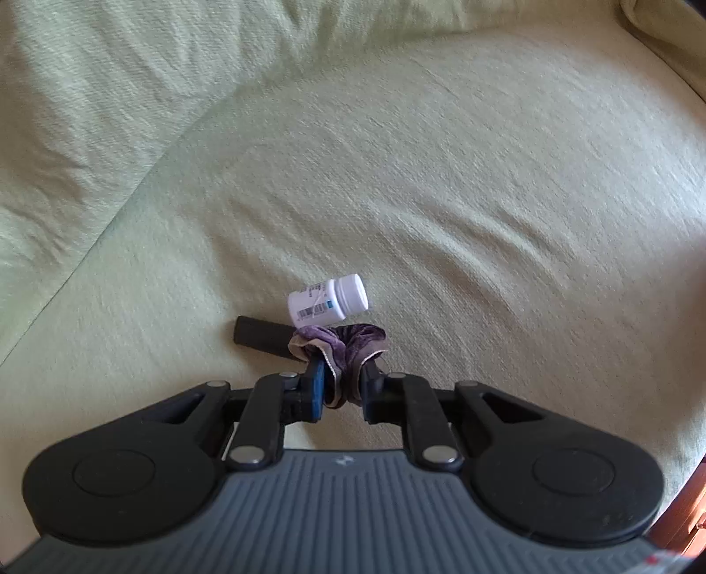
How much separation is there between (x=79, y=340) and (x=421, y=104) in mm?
388

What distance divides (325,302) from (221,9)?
216 mm

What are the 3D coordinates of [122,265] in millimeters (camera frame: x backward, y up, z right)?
(-266, 15, -214)

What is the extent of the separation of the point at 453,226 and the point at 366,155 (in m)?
0.09

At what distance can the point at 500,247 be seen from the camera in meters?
0.21

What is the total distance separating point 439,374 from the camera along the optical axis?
19.3 centimetres

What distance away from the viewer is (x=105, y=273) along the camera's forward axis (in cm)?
26.4

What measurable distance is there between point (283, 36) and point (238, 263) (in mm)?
192

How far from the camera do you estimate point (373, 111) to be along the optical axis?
0.869ft

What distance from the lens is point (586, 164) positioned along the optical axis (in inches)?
8.52

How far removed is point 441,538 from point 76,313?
1.161ft

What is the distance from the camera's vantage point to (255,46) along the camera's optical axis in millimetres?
206

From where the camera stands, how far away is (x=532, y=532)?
0.04m

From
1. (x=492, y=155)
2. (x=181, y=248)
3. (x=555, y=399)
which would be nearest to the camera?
(x=555, y=399)

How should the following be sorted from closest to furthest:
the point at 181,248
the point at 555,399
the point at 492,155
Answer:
the point at 555,399
the point at 492,155
the point at 181,248

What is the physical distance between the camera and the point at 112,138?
0.19 m

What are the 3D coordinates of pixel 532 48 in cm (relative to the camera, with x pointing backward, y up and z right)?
(-27.8, 28.1, 22.9)

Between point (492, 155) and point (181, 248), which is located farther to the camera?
point (181, 248)

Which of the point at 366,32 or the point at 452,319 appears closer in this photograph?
the point at 452,319

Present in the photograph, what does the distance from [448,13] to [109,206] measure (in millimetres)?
393

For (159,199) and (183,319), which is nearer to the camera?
(183,319)

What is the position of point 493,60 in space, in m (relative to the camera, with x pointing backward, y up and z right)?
(-0.273, 0.238, 0.162)

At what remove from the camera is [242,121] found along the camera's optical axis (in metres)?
0.29
